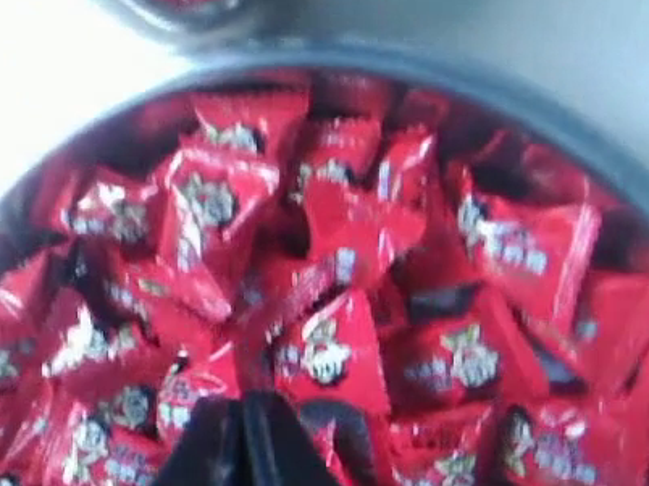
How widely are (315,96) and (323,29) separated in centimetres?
3.3

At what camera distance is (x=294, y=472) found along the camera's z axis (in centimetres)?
9.1

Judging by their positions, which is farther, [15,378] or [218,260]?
[15,378]

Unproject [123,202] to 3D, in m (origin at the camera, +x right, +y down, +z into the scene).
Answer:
(-0.053, -0.011, 0.206)

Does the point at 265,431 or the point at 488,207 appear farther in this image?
the point at 488,207

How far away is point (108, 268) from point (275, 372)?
56 millimetres

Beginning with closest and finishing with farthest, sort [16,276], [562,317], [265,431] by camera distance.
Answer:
[265,431], [562,317], [16,276]

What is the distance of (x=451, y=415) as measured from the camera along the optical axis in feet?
0.664

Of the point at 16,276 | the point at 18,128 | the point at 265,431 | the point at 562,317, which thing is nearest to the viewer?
the point at 265,431

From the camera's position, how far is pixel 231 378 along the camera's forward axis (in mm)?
194

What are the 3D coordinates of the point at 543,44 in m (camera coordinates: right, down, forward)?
(0.056, -0.052, 0.214)

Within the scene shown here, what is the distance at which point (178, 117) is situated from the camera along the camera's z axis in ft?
0.683

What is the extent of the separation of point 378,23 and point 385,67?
42 mm

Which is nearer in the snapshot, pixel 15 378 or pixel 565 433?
pixel 565 433

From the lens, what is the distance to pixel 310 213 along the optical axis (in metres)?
0.193

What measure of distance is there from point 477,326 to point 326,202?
4.9 cm

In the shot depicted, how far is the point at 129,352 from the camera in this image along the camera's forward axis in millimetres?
203

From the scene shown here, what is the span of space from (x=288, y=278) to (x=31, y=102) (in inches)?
4.15

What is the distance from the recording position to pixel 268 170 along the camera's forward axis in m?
0.197

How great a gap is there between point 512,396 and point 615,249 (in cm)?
4.4

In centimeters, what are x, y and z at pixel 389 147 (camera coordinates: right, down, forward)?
(1.7, -2.4, 20.7)

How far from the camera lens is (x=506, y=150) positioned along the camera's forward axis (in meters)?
0.195

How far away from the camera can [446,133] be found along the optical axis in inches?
7.82
